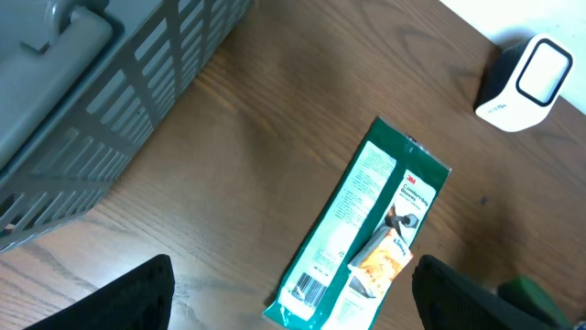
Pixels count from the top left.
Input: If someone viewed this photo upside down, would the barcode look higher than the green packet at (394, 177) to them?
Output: Yes
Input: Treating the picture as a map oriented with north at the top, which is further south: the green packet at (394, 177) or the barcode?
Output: The barcode
